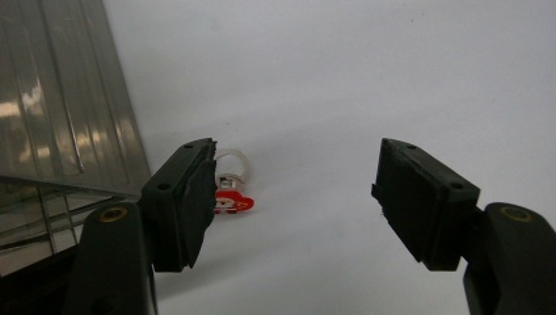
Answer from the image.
What's the as-the-crow-flies distance from the box at (59, 117) to point (496, 193)? Best guess: 21.1 cm.
Given point (496, 193) and the box at (59, 117), return the one farther from the camera. Point (496, 193) lies farther out.
What depth would a depth sensor at the camera report for point (468, 38)? About 18.2 cm from the camera.
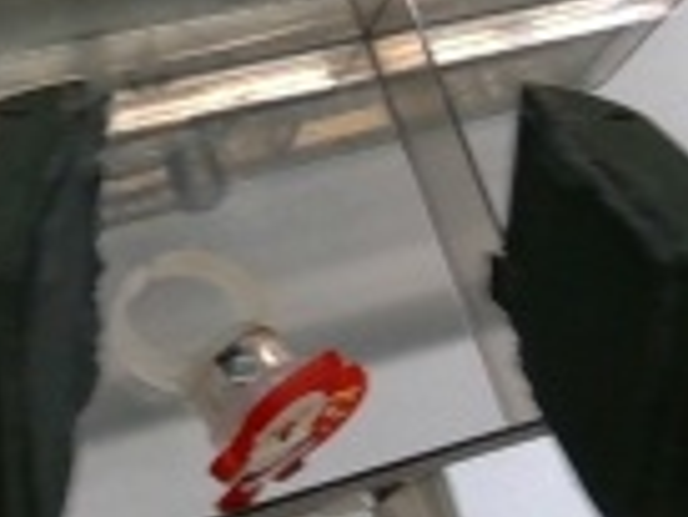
What's the as-the-crow-flies distance from point (524, 504) to point (193, 138)? Best guess: 9.8 cm.
Given point (534, 474) and point (564, 188), return the one farther from the camera. Point (534, 474) lies farther out.
What depth would a depth sensor at the camera report for point (610, 394)? About 9.2 cm from the camera.
